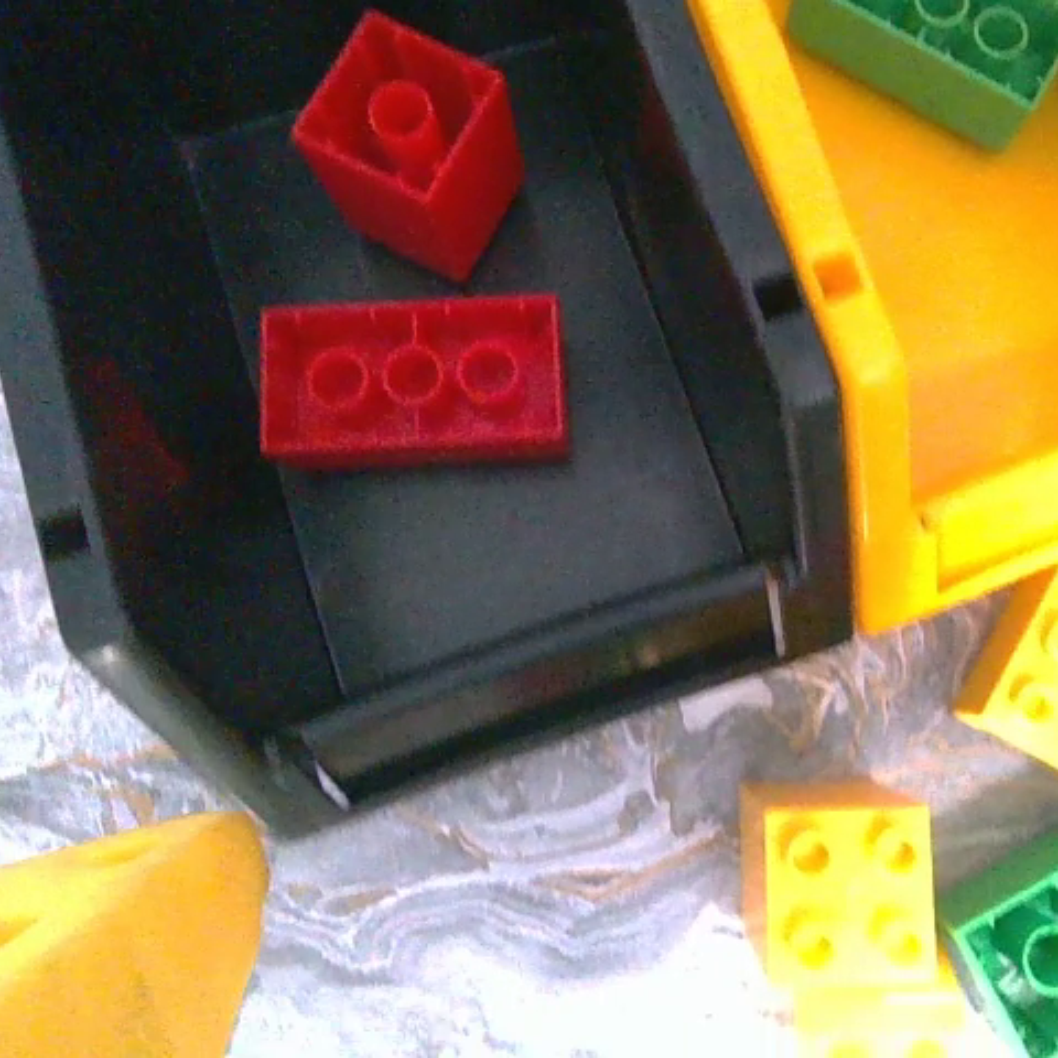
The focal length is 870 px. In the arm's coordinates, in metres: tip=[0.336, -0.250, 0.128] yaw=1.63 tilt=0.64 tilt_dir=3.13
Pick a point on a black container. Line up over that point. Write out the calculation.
Black container: at (76, 596)
Going straight down, the gripper lands at: (645, 773)
Gap right in the picture ≈ -0.084 m
Gap up in the picture ≈ 0.031 m
Picture right, in the arm's axes = (cos(yaw), sin(yaw)) = (cos(1.63), sin(1.63)) = (-0.059, 0.998)
Picture up, in the arm's axes = (-sin(yaw), cos(yaw)) = (-0.998, -0.059)
Move = gap right * picture right + gap up * picture up = -0.084 * (-0.059, 0.998) + 0.031 * (-0.998, -0.059) = (-0.026, -0.086) m
New position = tip + move = (0.336, -0.250) + (-0.026, -0.086) = (0.310, -0.336) m
Distance to move = sqrt((-0.026)^2 + (-0.086)^2) = 0.090 m
Lined up before the move (within 0.02 m)? 0.090 >= 0.02, so no
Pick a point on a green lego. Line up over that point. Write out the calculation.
Green lego: at (946, 51)
Going straight down, the gripper lands at: (645, 773)
Gap right in the picture ≈ 0.072 m
Gap up in the picture ≈ 0.171 m
Picture right, in the arm's axes = (cos(yaw), sin(yaw)) = (cos(1.63), sin(1.63)) = (-0.059, 0.998)
Picture up, in the arm's axes = (-sin(yaw), cos(yaw)) = (-0.998, -0.059)
Move = gap right * picture right + gap up * picture up = 0.072 * (-0.059, 0.998) + 0.171 * (-0.998, -0.059) = (-0.175, 0.062) m
New position = tip + move = (0.336, -0.250) + (-0.175, 0.062) = (0.161, -0.188) m
Distance to move = sqrt((-0.175)^2 + 0.062^2) = 0.186 m
Lined up before the move (within 0.02 m)? 0.186 >= 0.02, so no
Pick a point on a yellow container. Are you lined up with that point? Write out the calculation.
Yellow container: at (869, 441)
Going straight down, the gripper lands at: (645, 773)
Gap right in the picture ≈ 0.034 m
Gap up in the picture ≈ 0.057 m
Picture right, in the arm's axes = (cos(yaw), sin(yaw)) = (cos(1.63), sin(1.63)) = (-0.059, 0.998)
Picture up, in the arm's axes = (-sin(yaw), cos(yaw)) = (-0.998, -0.059)
Move = gap right * picture right + gap up * picture up = 0.034 * (-0.059, 0.998) + 0.057 * (-0.998, -0.059) = (-0.059, 0.031) m
New position = tip + move = (0.336, -0.250) + (-0.059, 0.031) = (0.277, -0.219) m
Distance to move = sqrt((-0.059)^2 + 0.031^2) = 0.067 m
Lined up (within 0.02 m)? 0.067 >= 0.02, so no
